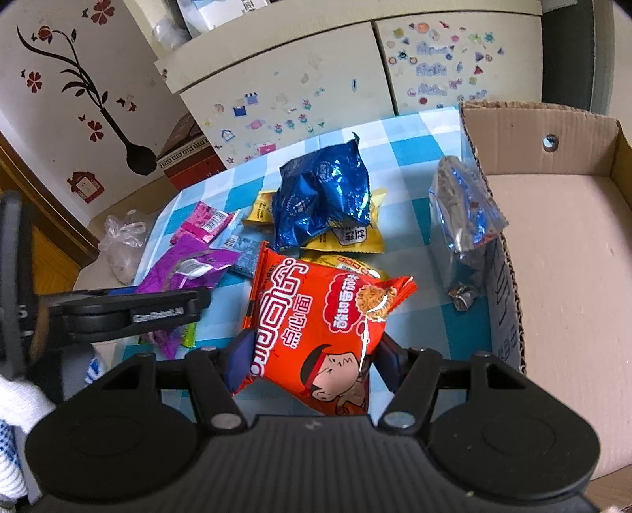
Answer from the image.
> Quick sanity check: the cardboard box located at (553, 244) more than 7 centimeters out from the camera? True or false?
true
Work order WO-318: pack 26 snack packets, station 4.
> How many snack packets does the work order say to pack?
The work order says to pack 26 snack packets.
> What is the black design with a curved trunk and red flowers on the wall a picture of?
Tree
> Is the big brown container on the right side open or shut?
Open at the top
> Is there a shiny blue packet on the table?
Yes
